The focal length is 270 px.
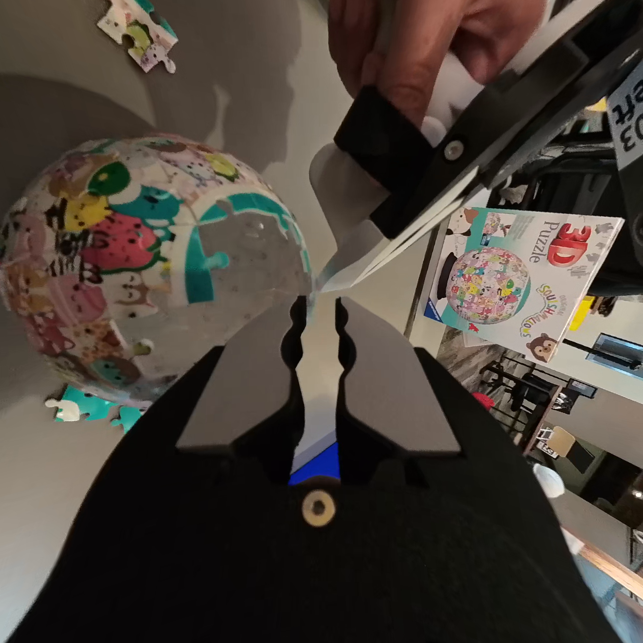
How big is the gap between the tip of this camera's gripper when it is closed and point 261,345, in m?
0.056

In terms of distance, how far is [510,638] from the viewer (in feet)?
0.120

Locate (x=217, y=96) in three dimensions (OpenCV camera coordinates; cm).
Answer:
(-6.9, -14.9, 17.9)

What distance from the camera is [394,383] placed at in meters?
0.080

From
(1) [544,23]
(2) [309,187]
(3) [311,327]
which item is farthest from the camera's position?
(1) [544,23]

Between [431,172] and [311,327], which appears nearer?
[431,172]

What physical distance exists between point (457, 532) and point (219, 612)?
0.039 m

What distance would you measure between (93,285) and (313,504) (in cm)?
8.9

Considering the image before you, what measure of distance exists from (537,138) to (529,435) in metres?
4.565

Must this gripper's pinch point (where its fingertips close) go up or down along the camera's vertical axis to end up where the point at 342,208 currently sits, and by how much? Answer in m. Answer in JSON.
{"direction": "up", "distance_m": 0.045}

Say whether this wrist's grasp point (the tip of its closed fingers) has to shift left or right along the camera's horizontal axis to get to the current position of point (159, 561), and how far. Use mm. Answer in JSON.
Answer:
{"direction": "left", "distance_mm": 25}

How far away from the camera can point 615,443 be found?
479.5 cm

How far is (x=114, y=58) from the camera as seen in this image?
0.143m

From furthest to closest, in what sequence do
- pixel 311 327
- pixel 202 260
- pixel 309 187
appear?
pixel 311 327
pixel 309 187
pixel 202 260

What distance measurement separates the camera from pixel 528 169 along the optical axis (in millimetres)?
1565

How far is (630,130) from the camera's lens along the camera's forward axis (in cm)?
11.0

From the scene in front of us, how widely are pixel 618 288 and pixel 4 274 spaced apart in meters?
1.893

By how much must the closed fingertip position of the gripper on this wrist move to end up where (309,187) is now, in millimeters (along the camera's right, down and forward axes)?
(-10, -113, 106)

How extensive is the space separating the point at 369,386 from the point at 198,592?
0.055 meters

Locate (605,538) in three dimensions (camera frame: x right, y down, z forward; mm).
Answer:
(4692, 3585, 4460)

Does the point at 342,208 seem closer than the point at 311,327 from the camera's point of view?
Yes

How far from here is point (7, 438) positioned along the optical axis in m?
0.171

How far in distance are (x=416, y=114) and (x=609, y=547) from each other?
722.4 cm

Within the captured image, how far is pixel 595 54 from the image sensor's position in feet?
0.281

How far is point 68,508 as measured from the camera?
0.211 metres

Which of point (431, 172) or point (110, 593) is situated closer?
point (110, 593)

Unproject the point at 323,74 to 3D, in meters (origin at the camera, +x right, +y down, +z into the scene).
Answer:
(0.001, -0.201, 0.220)
